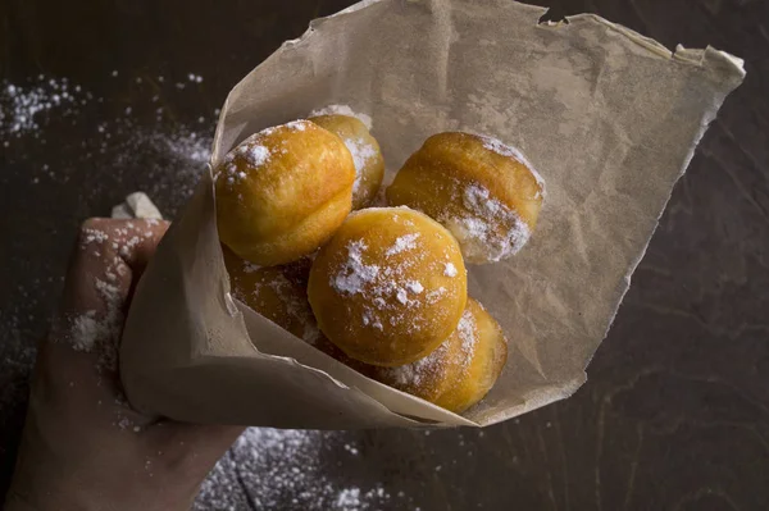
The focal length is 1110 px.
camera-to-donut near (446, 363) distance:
35.2 centimeters
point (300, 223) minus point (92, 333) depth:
-9.5 centimeters
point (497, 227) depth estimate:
35.4 centimeters
